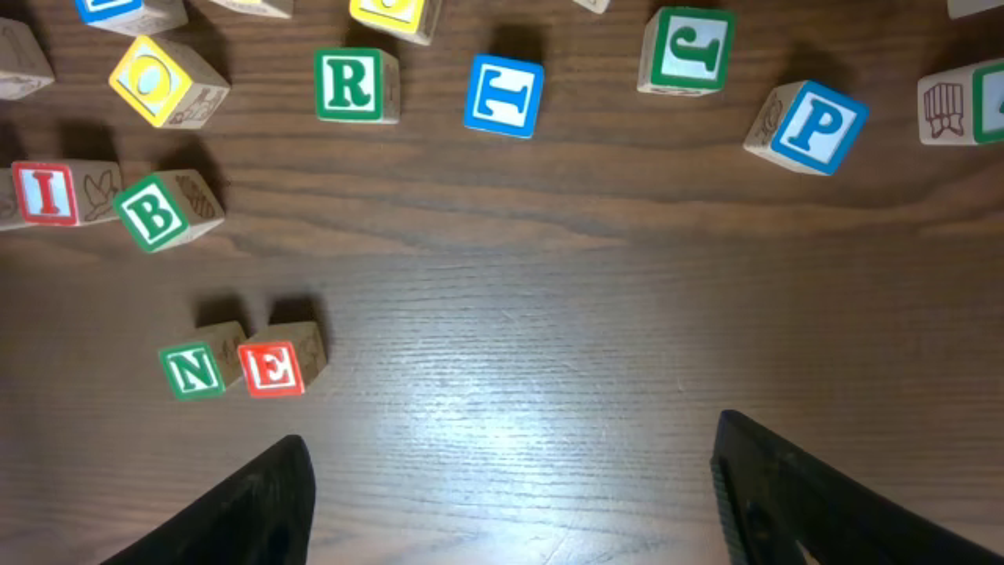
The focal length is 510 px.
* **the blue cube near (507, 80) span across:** 30 mm
